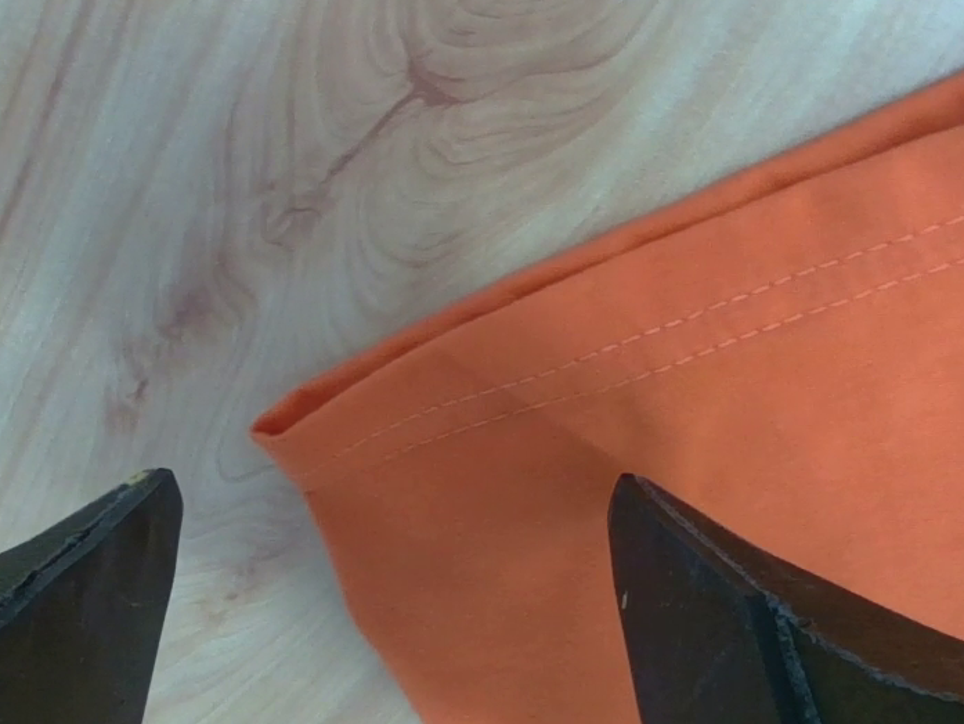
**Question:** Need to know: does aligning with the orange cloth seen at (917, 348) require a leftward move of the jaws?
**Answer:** No.

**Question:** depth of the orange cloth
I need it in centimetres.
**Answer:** 14 centimeters.

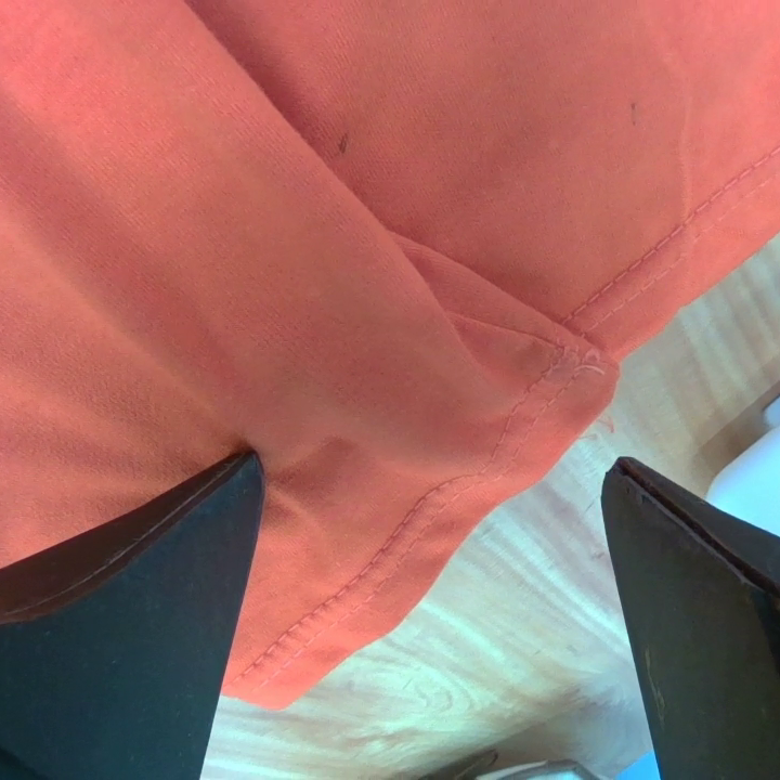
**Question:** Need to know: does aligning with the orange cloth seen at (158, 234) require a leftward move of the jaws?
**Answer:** Yes.

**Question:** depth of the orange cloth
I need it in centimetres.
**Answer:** 12 centimeters.

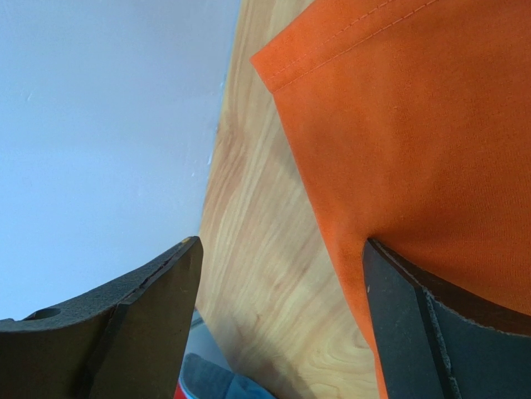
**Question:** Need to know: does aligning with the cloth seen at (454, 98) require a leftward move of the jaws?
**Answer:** No.

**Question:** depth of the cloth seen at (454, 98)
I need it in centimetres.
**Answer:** 10 centimeters.

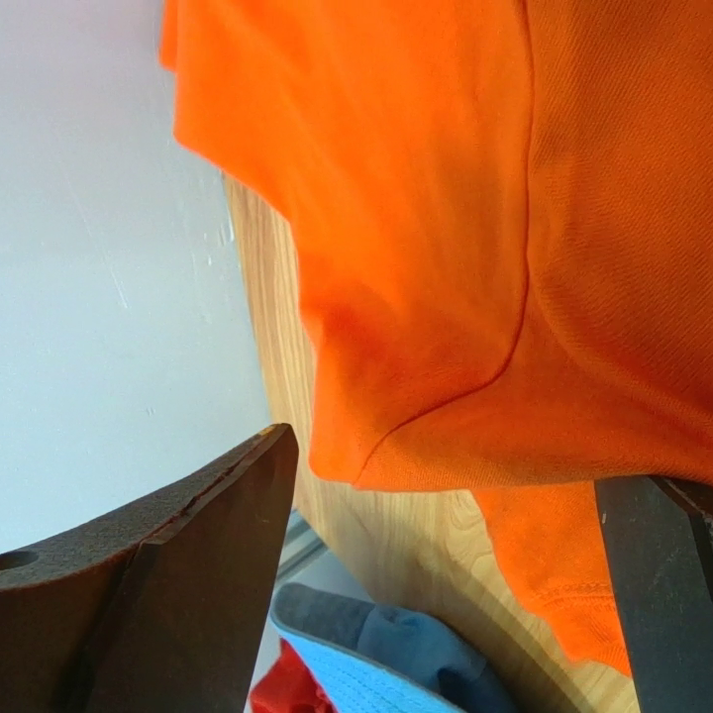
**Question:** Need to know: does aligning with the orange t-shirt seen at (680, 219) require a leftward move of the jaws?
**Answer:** No.

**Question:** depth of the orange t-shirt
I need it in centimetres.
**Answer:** 11 centimeters.

